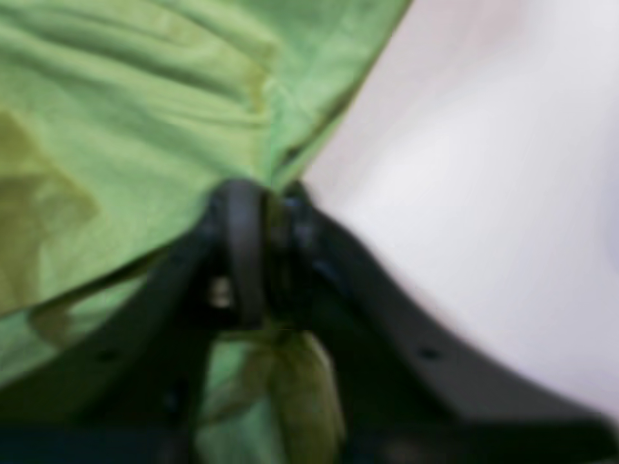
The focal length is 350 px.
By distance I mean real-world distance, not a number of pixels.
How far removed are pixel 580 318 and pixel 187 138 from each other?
14.5cm

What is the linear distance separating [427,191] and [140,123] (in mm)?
94

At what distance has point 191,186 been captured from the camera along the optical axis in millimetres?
108

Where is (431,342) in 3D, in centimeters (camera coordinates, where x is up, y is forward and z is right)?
(-1.9, 6.3, 2.1)

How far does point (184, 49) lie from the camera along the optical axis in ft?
0.34

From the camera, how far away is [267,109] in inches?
4.22

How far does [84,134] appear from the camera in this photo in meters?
0.11

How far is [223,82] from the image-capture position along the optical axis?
0.347 feet

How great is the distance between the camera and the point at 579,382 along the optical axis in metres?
0.13

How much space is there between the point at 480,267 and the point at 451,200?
2.5 cm

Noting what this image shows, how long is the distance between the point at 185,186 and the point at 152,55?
0.133 ft

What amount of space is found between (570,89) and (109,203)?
15.0 centimetres

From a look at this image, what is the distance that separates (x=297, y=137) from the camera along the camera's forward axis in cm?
10.6

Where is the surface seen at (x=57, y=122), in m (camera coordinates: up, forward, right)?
(0.035, 0.105, -0.081)

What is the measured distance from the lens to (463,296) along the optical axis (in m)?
0.13

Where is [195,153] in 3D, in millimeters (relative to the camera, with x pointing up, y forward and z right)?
(25, 107, -36)

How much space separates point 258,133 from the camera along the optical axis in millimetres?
107
